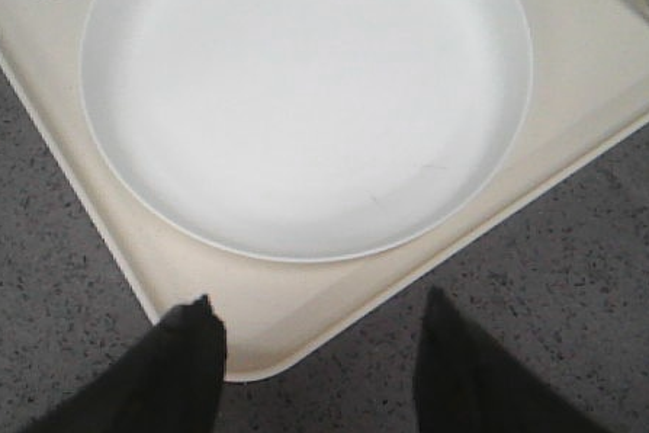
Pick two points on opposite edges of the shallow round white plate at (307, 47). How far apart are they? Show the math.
Actual size ~ 18.5 cm
Edge pixels: (82, 69), (530, 69)
Apparent size = 530 - 82 = 448 px
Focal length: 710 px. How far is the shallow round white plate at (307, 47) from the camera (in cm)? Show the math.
Distance from the camera = focal length * actual size / apparent size = 710 * 18.5 / 448 = 29.3 cm
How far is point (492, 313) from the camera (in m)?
0.27
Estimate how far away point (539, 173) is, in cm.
29.3
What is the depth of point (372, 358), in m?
0.26
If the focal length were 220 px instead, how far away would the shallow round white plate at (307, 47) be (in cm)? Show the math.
Distance from the camera = focal length * actual size / apparent size = 220 * 18.5 / 448 = 9.1 cm
